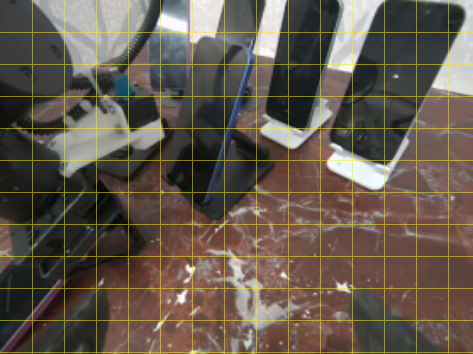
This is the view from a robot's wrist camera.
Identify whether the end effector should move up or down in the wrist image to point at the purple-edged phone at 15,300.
down
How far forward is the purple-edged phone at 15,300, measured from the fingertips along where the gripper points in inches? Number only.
3.0
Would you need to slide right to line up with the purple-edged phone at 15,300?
Nope.
